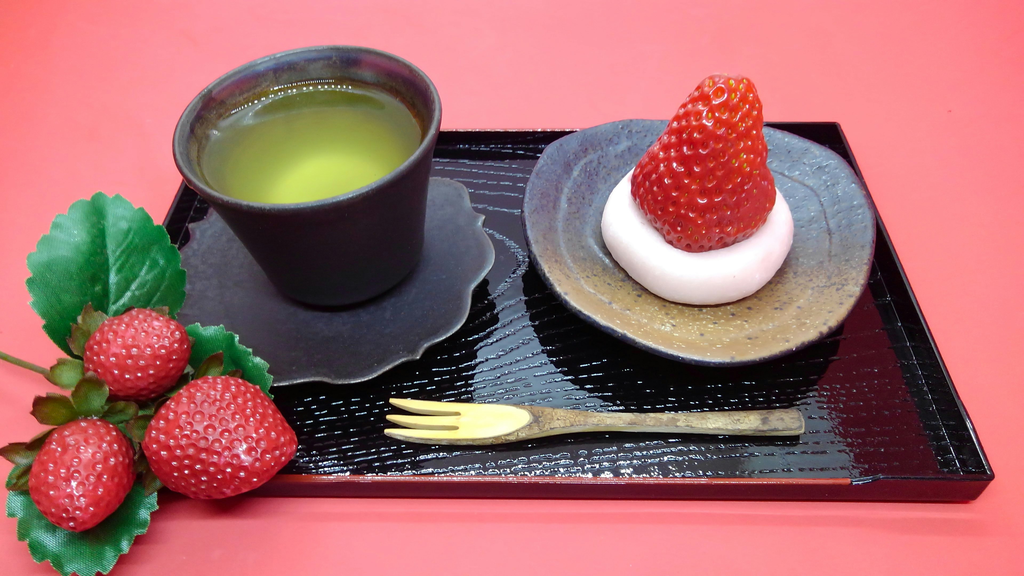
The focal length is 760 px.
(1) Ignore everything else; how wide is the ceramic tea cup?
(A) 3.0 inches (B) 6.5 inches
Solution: A
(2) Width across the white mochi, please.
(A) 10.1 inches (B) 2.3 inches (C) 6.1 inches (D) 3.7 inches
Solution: B
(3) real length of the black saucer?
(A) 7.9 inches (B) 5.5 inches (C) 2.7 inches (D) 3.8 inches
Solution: D
